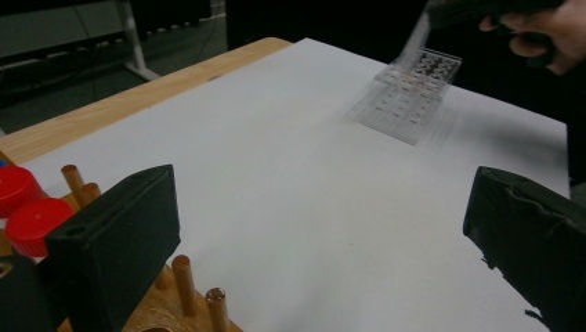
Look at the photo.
Depth of the red caps at (31,223) from the viewer? Roughly is fine.
Answer:
~110 mm.
Measure the point at (195,260) to the red caps at (31,223), straight line. Roughly is fine.
Answer:
~148 mm.
In three-dimensional space, how far apart are the point at (318,71) and the point at (54,130)? Roughly is fine.
Answer:
~409 mm.
